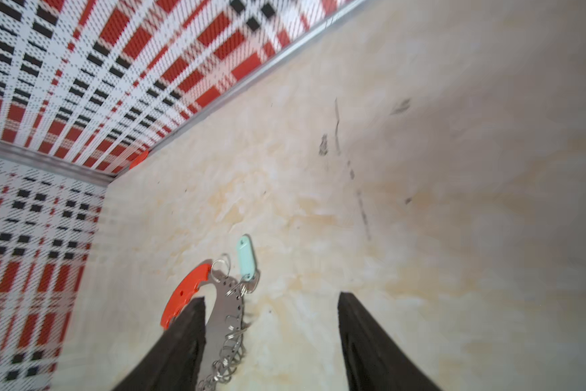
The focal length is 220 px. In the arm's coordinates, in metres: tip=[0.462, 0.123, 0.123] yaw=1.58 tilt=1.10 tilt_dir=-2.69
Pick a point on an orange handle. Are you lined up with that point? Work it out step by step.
Orange handle: pixel (186, 289)
Spot straight below the gripper: (364, 311)
Offset right in the picture ≈ -0.241 m
Offset up in the picture ≈ 0.024 m
Picture right, in the arm's axes = (cos(yaw), sin(yaw)) = (cos(1.58), sin(1.58)) = (-0.009, 1.000)
Picture up, in the arm's axes = (-sin(yaw), cos(yaw)) = (-1.000, -0.009)
Move = offset right · picture right + offset up · picture up = -0.241 · (-0.009, 1.000) + 0.024 · (-1.000, -0.009) = (-0.022, -0.241) m
Target = tip + move = (0.462, 0.123) + (-0.022, -0.241) = (0.440, -0.118) m
Length of the move = √((-0.022)² + (-0.241)²) = 0.242 m
Lined up (within 0.02 m)? 0.242 ≥ 0.02, so no
